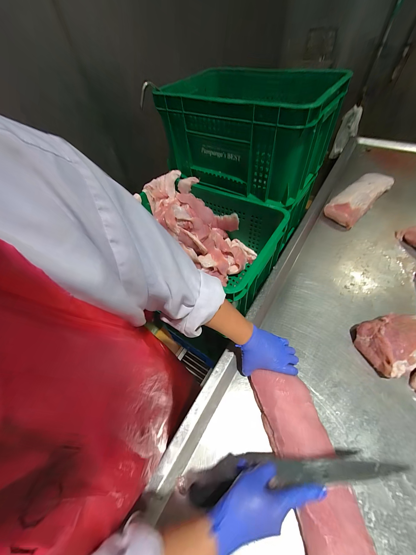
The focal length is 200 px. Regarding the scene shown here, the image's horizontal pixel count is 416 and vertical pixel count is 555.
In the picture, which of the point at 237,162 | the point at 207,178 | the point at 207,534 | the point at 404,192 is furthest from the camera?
the point at 404,192

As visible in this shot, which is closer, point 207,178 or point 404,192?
point 207,178

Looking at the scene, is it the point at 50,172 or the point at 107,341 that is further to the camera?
the point at 107,341

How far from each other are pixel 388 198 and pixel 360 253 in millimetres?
1104

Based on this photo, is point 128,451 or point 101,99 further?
point 101,99

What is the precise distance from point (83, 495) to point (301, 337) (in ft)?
1.773

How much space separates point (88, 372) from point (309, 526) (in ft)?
1.500

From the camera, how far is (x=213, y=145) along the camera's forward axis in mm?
633

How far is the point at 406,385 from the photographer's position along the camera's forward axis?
493mm

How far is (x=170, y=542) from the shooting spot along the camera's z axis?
25.9 centimetres

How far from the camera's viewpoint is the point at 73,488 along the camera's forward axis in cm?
20.4

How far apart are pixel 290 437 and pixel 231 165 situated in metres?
0.754

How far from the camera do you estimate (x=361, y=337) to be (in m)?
0.536

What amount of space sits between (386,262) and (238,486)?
80.7 cm

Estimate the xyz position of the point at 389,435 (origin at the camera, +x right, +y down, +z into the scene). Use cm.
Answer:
(39.4, 34.3, 44.1)

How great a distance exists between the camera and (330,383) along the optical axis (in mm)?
502

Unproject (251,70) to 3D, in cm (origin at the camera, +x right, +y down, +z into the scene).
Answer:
(14.8, -70.8, 69.7)

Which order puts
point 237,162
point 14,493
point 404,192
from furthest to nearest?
point 404,192 → point 237,162 → point 14,493

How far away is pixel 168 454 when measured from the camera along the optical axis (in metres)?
0.422

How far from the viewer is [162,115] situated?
0.649 m

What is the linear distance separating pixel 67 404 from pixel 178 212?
0.628m

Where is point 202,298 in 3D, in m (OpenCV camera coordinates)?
(-0.010, 0.038, 0.380)

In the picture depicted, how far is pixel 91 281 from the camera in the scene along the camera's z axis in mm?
206
